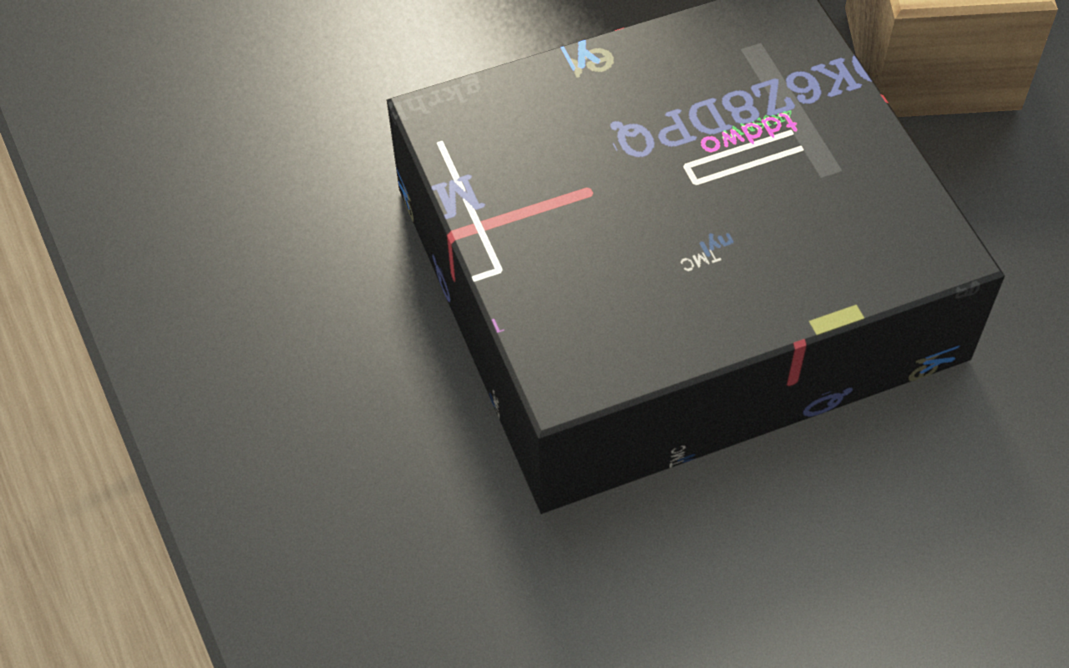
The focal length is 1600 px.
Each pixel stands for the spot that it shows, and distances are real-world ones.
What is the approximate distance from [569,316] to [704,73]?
0.195 feet

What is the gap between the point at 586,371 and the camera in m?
0.260

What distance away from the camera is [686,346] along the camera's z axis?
26.3cm

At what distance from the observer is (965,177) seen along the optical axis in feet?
1.039

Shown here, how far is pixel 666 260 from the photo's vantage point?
10.71 inches

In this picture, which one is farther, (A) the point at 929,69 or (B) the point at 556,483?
(A) the point at 929,69

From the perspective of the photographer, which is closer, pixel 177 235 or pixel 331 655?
pixel 331 655

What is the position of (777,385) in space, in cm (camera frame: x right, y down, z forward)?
(4.1, 0.9, 27.1)

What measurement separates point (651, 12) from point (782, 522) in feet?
0.401

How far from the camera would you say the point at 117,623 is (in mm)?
1166

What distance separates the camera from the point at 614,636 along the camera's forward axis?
26.6 cm

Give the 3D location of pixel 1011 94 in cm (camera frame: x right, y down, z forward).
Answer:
(9.5, -4.8, 32.0)

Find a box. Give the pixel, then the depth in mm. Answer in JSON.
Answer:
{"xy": [685, 239], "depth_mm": 274}

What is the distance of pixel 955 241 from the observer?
0.273 meters

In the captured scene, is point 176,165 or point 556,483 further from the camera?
point 176,165

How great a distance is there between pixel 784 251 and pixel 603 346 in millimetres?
37

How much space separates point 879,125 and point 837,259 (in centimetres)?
3.1

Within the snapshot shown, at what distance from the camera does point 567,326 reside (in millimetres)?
265
